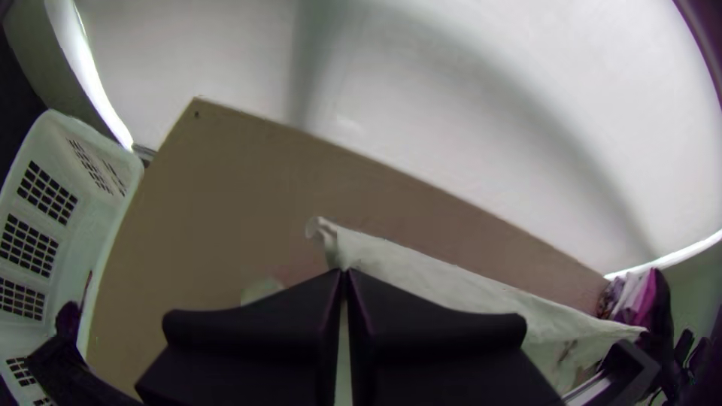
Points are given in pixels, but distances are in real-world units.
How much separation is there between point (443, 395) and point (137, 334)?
0.969ft

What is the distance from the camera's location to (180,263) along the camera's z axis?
22.3 centimetres

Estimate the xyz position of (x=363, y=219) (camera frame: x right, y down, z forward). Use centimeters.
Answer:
(2.3, 1.2, 28.6)

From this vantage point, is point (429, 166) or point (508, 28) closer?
point (508, 28)

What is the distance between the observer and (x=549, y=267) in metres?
0.340

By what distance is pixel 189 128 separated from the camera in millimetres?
271

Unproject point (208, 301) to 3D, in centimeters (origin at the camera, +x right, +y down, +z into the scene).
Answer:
(-13.2, 9.2, 21.9)

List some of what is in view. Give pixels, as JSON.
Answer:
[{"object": "t-shirt", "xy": [444, 274]}]

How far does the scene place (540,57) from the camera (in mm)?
178

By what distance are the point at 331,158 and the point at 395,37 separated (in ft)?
0.520

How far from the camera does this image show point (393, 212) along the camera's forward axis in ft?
0.977

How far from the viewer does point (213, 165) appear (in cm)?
26.5

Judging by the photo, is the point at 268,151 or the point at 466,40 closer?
the point at 466,40

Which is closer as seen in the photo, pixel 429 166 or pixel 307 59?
pixel 307 59

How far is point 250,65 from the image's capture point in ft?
0.977

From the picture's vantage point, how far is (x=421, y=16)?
0.195 meters

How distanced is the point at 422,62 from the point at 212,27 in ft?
0.855

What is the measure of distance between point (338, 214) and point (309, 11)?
227 mm
